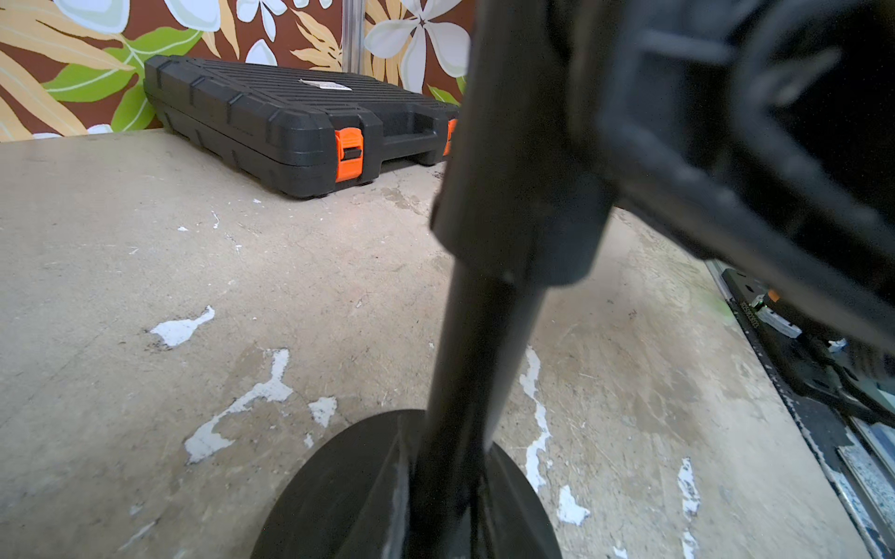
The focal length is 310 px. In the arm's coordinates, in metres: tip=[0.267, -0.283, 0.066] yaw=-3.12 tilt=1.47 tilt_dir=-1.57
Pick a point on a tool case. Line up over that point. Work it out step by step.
Tool case: pixel (299, 126)
Spot straight below the gripper: (418, 538)
Gap right in the picture ~ -0.139 m
Gap up in the picture ~ 0.256 m
Picture right, in the arm's axes = (cos(yaw), sin(yaw)) = (cos(-3.12), sin(-3.12)) = (-1.000, -0.022)
Picture up, in the arm's axes = (-sin(yaw), cos(yaw)) = (0.022, -1.000)
Move = gap right * picture right + gap up * picture up = -0.139 * (-1.000, -0.022) + 0.256 * (0.022, -1.000) = (0.145, -0.253) m
Target = tip + move = (0.267, -0.283) + (0.145, -0.253) = (0.412, -0.536) m
Length of the move = sqrt(0.145**2 + (-0.253)**2) = 0.292 m
Lined up to begin with (within 0.02 m)? 0.292 >= 0.02, so no
